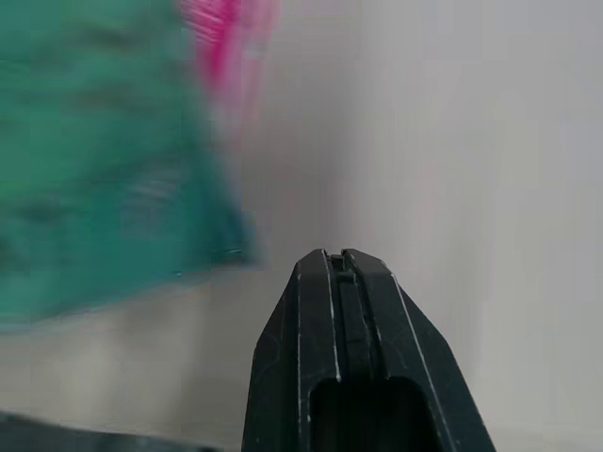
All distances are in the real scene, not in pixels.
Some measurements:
From the spot at (347, 354) to the spot at (304, 320) it is 1 cm.
From the look of it, the spot at (346, 324) is 6 cm from the camera.
The camera sees the spot at (339, 273) at a depth of 7 cm.
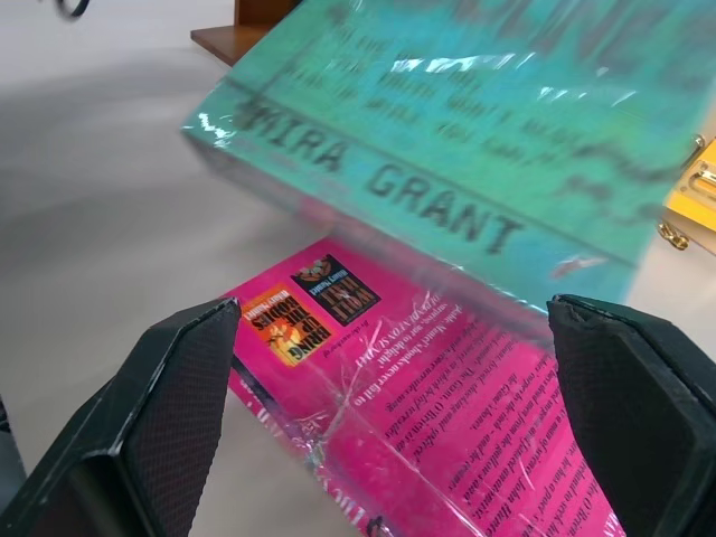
From the spot at (432, 338) to the spot at (686, 209) it is 31 cm.
From the look of it, the spot at (668, 232) is 41 cm from the camera.
The camera sees the spot at (686, 209) at a depth of 38 cm.
